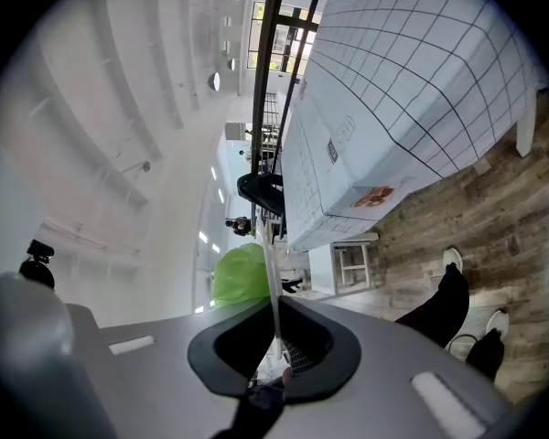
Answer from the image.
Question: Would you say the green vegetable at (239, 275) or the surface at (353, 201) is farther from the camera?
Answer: the surface at (353, 201)

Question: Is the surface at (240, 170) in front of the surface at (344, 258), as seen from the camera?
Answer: no

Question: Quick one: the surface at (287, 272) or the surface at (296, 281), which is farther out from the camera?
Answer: the surface at (287, 272)

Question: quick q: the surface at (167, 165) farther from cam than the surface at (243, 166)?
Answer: no

